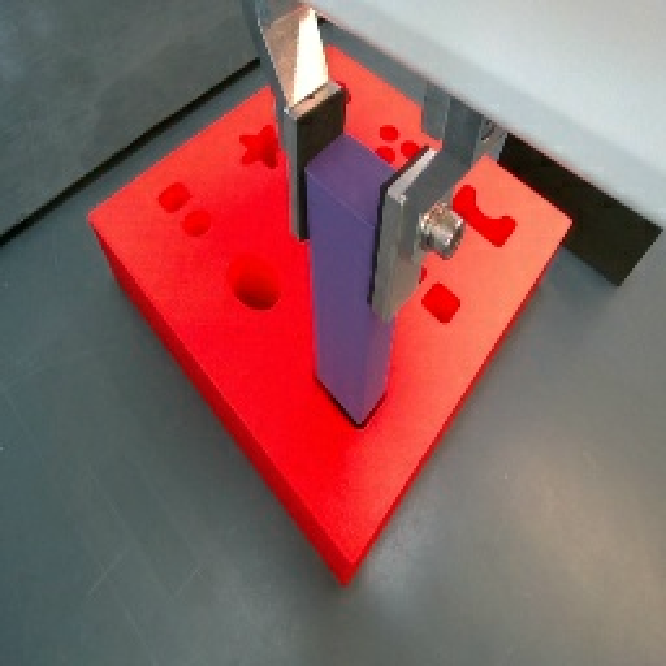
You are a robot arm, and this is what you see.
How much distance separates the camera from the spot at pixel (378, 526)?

Roughly 7.5 inches from the viewpoint.

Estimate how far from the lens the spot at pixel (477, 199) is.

That's 11.0 inches.

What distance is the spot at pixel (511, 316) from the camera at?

About 9.3 inches.

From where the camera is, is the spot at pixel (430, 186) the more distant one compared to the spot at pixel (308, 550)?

no

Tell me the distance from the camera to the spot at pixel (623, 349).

Approximately 11.4 inches.

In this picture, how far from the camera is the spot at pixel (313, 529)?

I'd say 7.9 inches.

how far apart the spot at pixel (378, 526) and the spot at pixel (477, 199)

Around 7.2 inches.

